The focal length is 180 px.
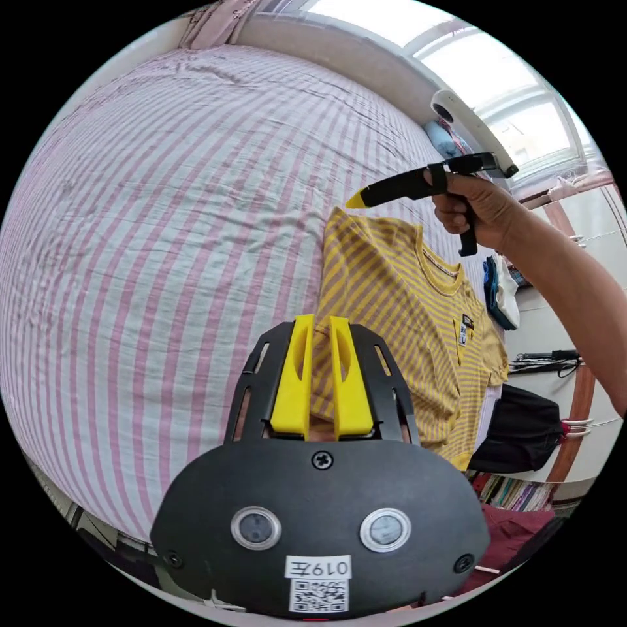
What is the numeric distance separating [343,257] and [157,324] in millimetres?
261

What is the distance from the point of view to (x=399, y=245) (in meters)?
0.330

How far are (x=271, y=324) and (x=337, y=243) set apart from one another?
0.152 m

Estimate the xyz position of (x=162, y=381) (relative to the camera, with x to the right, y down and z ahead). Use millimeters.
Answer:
(-171, 72, 155)

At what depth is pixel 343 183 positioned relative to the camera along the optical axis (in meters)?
0.317

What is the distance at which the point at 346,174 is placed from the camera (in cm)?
32.5

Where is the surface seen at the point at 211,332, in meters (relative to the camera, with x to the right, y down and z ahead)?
(-0.116, 0.017, 0.186)

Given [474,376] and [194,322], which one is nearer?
[194,322]

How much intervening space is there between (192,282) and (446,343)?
0.512 meters

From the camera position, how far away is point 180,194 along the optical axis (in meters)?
0.180

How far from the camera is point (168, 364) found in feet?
0.524

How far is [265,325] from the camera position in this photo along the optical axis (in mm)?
217

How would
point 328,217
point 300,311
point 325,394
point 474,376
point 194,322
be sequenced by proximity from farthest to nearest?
point 474,376 > point 328,217 > point 300,311 > point 325,394 > point 194,322

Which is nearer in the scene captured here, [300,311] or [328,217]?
[300,311]

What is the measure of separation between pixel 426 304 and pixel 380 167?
1.253ft

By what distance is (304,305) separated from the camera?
0.246 metres

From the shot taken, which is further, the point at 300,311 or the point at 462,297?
the point at 462,297

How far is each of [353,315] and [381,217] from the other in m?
0.216

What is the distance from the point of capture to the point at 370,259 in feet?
0.928

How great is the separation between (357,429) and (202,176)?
34.1 cm

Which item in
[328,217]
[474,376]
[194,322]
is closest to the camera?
[194,322]

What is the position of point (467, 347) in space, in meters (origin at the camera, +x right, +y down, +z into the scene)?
(0.475, 0.095, 0.452)

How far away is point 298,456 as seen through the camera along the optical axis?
1.88 inches
